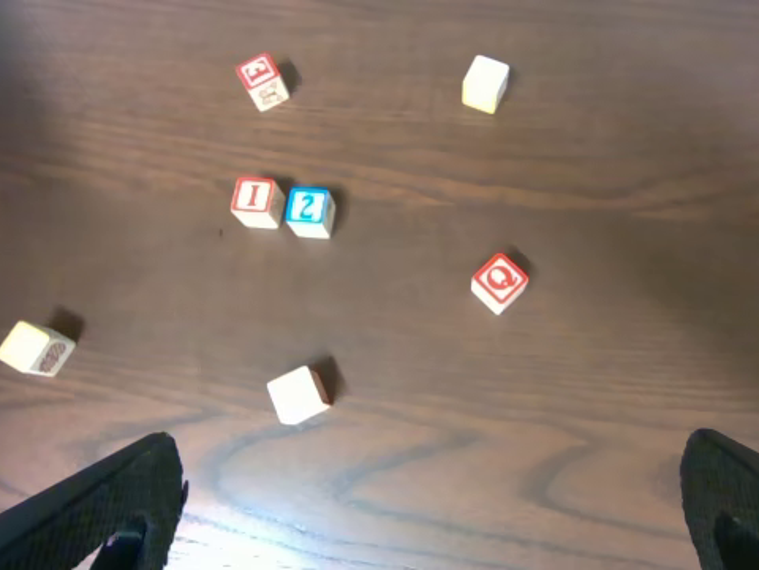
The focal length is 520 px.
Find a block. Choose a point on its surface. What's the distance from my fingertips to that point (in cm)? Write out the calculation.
Where the fingertips would meet: pixel (422, 471), depth ~ 9.5 cm
Block: pixel (500, 279), depth ~ 37.3 cm
Ahead = object depth - fingertip depth = 37.3 - 9.5 = 27.8 cm
Right of the fingertips ~ 5.6 cm
Down from the fingertips ~ -3.7 cm
Distance = sqrt(ahead**2 + right**2 + down**2) = sqrt(27.8**2 + 5.6**2 + (-3.7)**2) = 28.6 cm
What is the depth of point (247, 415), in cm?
38.5
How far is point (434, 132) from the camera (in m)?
0.445
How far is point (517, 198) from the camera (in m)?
0.423
